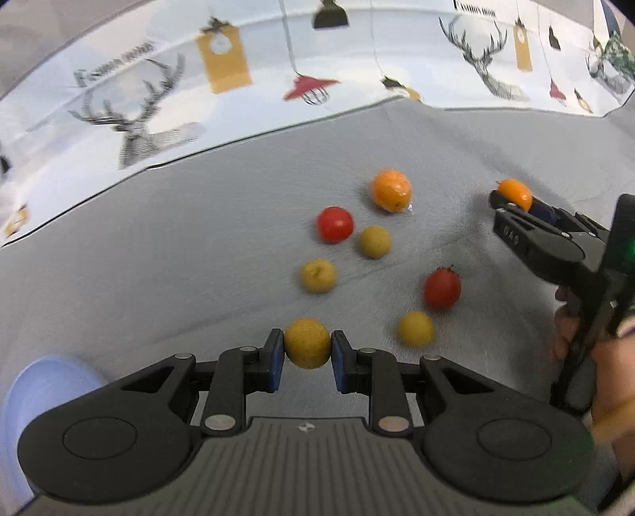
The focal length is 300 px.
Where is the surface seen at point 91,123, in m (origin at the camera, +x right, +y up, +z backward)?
(-0.337, 0.219, -0.323)

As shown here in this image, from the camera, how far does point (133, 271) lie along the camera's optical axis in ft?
0.793

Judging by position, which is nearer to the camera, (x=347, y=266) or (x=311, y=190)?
(x=347, y=266)

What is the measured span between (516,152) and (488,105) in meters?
0.125

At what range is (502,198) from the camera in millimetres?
232

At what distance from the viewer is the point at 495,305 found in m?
0.214

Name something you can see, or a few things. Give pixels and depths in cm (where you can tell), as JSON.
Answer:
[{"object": "wrapped orange", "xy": [391, 190], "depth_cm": 24.5}, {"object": "yellow-green fruit", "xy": [375, 241], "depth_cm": 23.2}, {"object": "dimple", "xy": [318, 275], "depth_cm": 22.1}, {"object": "white printed cloth", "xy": [258, 99], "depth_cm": 35.2}, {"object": "pale blue container", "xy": [36, 393]}, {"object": "grey cloth", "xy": [159, 258], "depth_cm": 24.7}]

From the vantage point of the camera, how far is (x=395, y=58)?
38.4 centimetres

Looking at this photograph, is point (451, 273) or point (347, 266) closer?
point (451, 273)

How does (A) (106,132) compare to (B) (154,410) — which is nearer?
(B) (154,410)

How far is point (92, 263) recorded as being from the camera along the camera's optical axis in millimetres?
244

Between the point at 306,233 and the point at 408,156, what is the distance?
5.87 inches

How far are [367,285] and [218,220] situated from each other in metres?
0.147

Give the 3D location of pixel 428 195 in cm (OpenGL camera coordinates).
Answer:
(11.8, 7.0, -27.3)

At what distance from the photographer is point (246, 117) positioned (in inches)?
13.32

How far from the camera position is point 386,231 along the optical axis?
0.235 metres

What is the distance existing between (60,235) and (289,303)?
0.959 feet

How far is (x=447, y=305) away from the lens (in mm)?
210
